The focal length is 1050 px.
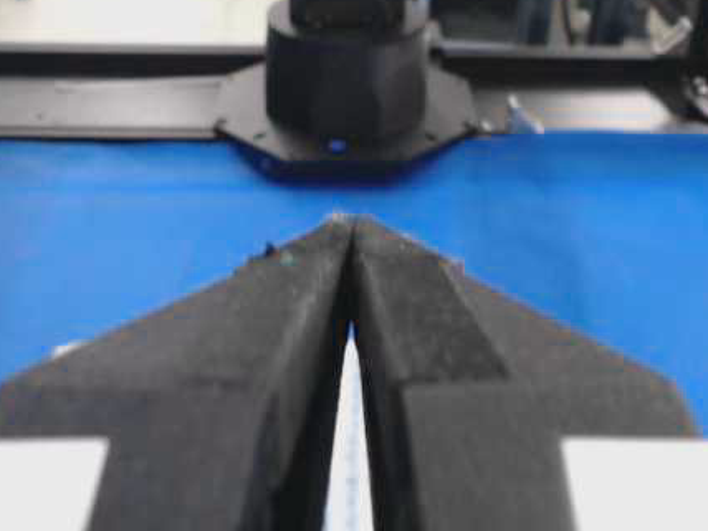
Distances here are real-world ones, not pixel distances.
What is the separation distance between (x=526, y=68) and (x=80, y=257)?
46.3 cm

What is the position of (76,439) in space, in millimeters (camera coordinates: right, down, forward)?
(-23, 14, 88)

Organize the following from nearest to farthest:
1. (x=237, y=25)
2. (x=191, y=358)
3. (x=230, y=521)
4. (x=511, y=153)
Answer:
(x=230, y=521) → (x=191, y=358) → (x=511, y=153) → (x=237, y=25)

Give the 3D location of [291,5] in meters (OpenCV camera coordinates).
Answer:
(-0.044, -0.186, 0.743)

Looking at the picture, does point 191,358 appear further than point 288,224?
No

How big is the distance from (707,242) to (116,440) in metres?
0.680

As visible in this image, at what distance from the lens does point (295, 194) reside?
756mm

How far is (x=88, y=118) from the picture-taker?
33.68 inches

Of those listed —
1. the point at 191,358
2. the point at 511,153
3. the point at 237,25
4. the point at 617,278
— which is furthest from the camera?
the point at 237,25

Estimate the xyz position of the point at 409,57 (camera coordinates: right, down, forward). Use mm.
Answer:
(41, -152, 762)

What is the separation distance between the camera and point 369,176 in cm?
77.6

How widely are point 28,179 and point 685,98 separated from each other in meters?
0.562

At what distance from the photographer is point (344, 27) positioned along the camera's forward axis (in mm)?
751

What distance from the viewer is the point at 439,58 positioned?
0.946 meters

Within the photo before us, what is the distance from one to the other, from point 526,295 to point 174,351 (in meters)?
0.572

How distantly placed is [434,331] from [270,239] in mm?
604

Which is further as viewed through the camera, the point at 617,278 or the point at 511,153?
the point at 511,153

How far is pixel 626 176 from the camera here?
78.9 cm

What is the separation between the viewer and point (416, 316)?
4.46 inches

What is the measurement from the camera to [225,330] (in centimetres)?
10.9

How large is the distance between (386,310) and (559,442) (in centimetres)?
3.2

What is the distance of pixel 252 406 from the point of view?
0.297ft
